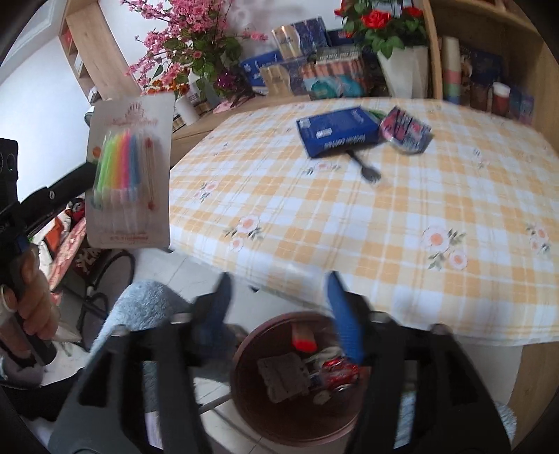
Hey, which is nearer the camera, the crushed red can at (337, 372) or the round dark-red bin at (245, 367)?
Should be the round dark-red bin.

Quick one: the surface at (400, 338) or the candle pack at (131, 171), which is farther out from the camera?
The candle pack at (131, 171), by depth.

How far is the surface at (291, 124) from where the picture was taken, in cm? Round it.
The surface at (291, 124) sits about 53cm away.

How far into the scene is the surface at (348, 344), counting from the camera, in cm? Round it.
The depth is 7cm.

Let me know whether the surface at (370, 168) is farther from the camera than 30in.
No.

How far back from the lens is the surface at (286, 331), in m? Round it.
Roughly 0.39m.

